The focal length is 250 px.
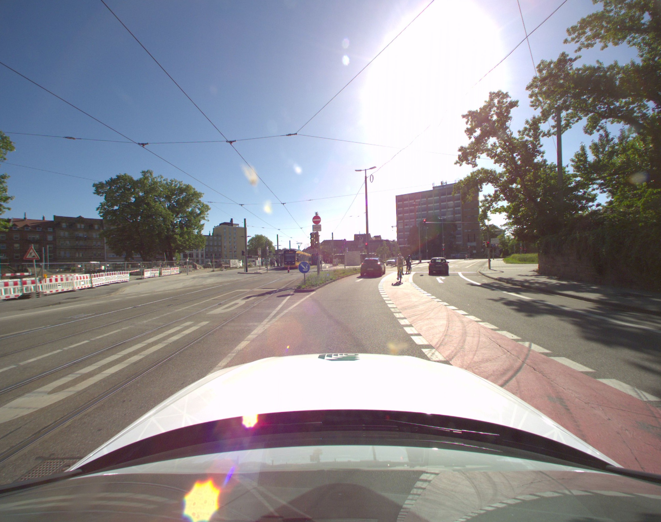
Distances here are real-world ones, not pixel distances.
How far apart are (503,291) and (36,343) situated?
15056 millimetres

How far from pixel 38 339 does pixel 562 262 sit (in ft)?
72.1

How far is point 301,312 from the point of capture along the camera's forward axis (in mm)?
7276

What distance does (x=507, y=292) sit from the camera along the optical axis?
10.6 m

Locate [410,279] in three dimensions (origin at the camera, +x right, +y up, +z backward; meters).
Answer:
(5.14, -1.38, -16.81)

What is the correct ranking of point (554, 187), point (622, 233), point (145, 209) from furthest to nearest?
point (145, 209) > point (554, 187) > point (622, 233)

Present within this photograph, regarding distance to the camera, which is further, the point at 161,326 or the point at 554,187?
the point at 554,187

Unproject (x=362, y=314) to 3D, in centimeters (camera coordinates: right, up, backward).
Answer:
(76, -152, -692)

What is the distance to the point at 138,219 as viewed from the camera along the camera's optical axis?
1791 inches

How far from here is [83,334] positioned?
540 cm

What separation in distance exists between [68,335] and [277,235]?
164ft

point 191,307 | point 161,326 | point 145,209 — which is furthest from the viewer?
point 145,209

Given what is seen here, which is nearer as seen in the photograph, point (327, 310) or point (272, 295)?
point (327, 310)

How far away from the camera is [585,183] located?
67.9ft

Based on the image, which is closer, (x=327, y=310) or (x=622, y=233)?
(x=327, y=310)

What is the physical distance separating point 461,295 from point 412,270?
16942mm

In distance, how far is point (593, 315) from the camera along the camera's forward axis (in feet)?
21.3

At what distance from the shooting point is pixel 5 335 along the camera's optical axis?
5.67 m

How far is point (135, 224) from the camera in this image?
154 ft

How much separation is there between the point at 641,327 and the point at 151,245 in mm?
61817

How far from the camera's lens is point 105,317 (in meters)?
7.21

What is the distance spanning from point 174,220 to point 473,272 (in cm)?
5541

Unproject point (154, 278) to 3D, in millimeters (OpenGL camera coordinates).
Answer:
(-22330, -2269, -30513)
